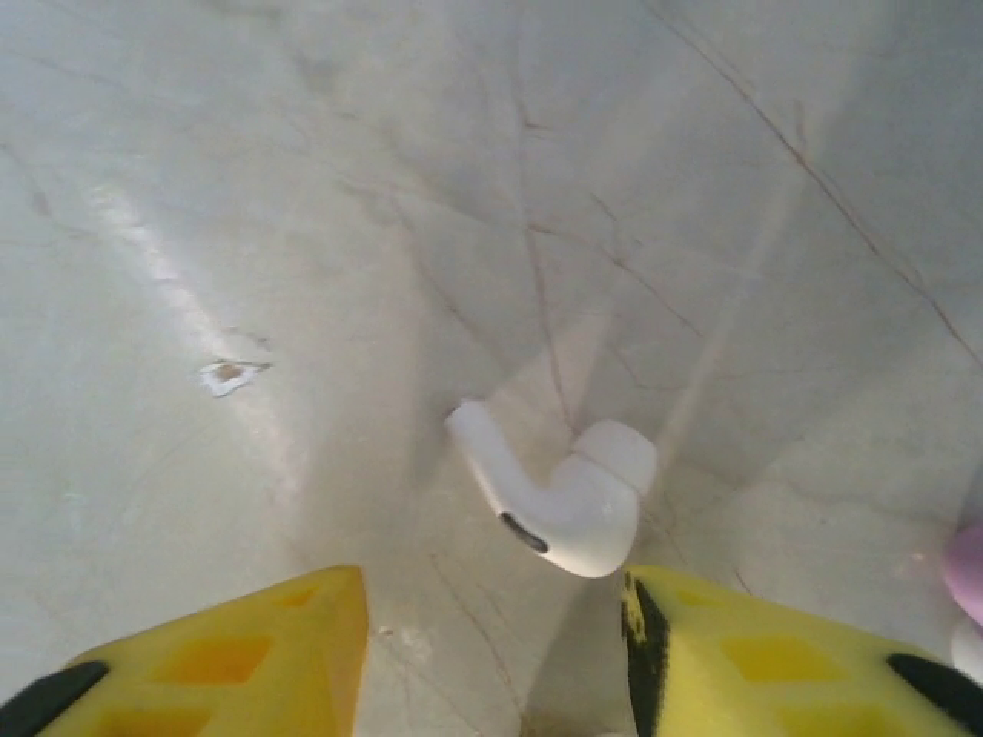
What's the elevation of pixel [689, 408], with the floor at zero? Pixel [689, 408] is 0.0 centimeters above the floor.
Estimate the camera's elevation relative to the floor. The lens's height over the floor is 9.3 centimeters.
